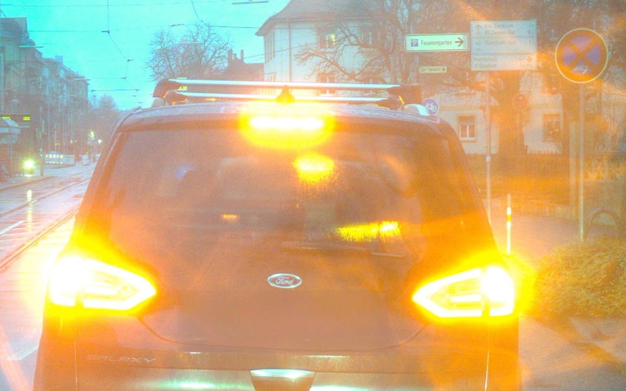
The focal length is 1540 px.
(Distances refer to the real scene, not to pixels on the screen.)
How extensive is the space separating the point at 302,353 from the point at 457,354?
0.52 m

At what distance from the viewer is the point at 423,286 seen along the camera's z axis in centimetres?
517

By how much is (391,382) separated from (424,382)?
12cm

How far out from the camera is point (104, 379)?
525 cm

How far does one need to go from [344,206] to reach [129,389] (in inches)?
37.3

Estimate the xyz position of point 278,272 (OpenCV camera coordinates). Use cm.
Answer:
(-12, 26, 518)

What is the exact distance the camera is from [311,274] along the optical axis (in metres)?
5.18

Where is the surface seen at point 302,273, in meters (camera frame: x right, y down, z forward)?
(-0.04, 0.26, 5.21)

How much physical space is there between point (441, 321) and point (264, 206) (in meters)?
0.72

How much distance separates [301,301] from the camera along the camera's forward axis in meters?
5.19

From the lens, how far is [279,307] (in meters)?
5.18

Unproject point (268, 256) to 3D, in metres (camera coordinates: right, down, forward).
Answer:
(-0.15, 0.20, 5.22)

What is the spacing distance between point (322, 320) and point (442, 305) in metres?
0.43

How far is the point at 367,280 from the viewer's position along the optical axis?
521 cm

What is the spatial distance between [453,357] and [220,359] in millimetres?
782

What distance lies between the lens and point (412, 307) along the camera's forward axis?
5.15 metres

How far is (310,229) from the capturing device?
5.23m

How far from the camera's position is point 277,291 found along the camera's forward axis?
514cm
